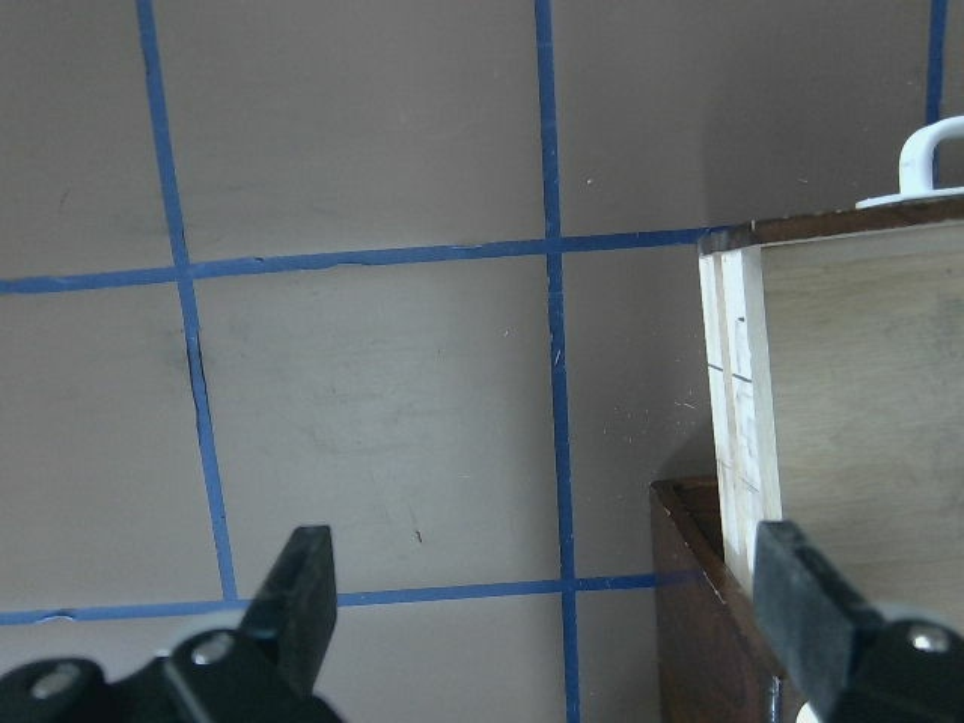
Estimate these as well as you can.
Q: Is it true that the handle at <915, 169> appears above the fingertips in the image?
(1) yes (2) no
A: 1
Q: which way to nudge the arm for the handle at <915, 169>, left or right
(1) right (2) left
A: 1
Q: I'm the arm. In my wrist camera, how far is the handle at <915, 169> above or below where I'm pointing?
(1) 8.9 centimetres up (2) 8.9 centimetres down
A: 1
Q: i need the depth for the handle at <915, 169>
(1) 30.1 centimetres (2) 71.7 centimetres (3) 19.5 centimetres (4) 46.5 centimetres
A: 1
